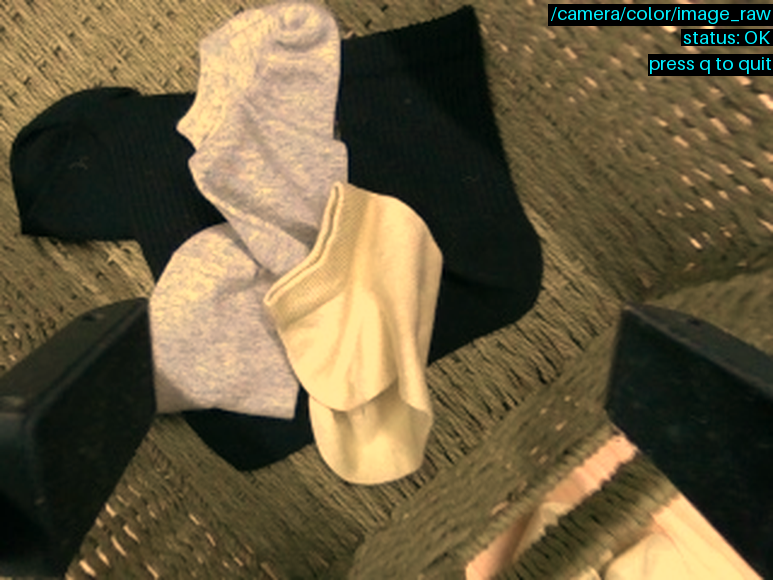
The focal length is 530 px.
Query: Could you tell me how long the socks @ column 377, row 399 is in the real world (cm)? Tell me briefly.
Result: Around 13 cm, longest side.
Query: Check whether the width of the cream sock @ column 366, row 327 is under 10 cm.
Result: yes
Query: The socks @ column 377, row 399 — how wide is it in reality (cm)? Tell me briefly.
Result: It measures about 7 cm.
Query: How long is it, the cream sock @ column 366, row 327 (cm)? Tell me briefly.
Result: My estimate is 13 cm.
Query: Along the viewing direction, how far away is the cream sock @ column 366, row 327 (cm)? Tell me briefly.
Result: 22 cm or so.
